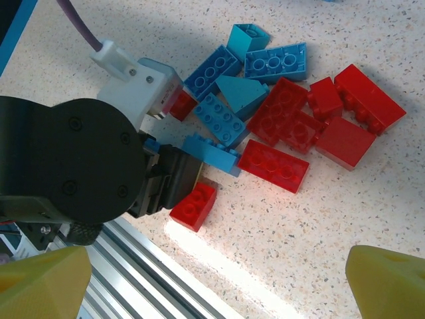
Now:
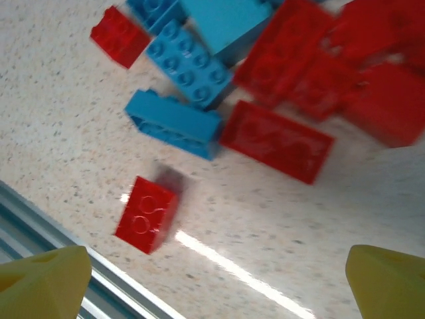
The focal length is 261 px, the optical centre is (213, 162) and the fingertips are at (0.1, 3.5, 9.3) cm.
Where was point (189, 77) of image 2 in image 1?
[219, 126]
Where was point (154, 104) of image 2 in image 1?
[197, 143]
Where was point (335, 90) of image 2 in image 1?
[310, 134]
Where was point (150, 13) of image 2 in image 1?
[198, 88]
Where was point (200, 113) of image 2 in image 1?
[225, 151]
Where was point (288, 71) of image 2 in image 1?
[281, 122]
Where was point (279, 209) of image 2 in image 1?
[278, 213]
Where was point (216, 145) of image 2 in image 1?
[236, 170]
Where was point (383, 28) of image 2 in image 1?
[333, 97]
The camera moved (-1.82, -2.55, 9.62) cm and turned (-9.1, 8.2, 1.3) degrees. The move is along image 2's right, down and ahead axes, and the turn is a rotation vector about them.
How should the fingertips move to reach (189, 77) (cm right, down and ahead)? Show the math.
Same point in image 1: (219, 126)
Lens distortion: small
With the camera's turn undone = (219, 126) rotated by (9.1, -8.2, -1.3) degrees = (180, 82)
Shift in x = 180 - 189 = -9 px, too small to triangulate
Depth ≈ 17.5 cm
Right of the camera = (x - centre x) · depth / focal length = (189 - 213) · 17.5 / 261 = -1.6 cm
Down from the camera = (y - centre y) · depth / focal length = (77 - 162) · 17.5 / 261 = -5.7 cm
From the fingertips = (right, down, depth) - fingertips = (-1.6, -5.7, 17.5) - (0.1, 3.5, 9.3) = (-1.7, -9.2, 8.2) cm
Between the fingers? no
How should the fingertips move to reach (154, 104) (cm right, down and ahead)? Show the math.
Same point in image 1: (197, 143)
Lens distortion: small
With the camera's turn undone = (197, 143) rotated by (9.1, -8.2, -1.3) degrees = (157, 100)
Shift in y = 100 - 104 = -4 px, too small to triangulate
Depth ≈ 17.2 cm
Right of the camera = (x - centre x) · depth / focal length = (154 - 213) · 17.2 / 261 = -3.9 cm
Down from the camera = (y - centre y) · depth / focal length = (104 - 162) · 17.2 / 261 = -3.8 cm
From the fingertips = (right, down, depth) - fingertips = (-3.9, -3.8, 17.2) - (0.1, 3.5, 9.3) = (-4.0, -7.3, 7.9) cm
Between the fingers? no
